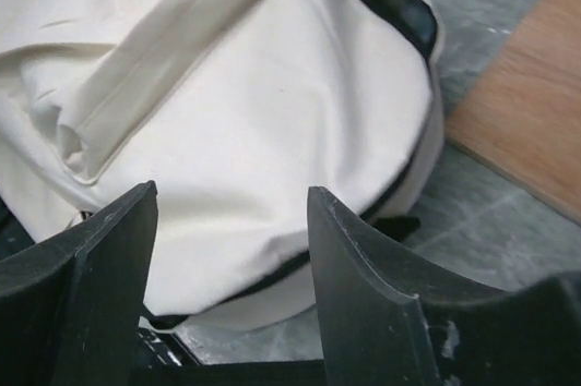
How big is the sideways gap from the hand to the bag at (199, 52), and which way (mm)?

Left: 29 millimeters

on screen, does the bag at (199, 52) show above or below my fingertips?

Above

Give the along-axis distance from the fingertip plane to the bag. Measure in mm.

Around 177 millimeters

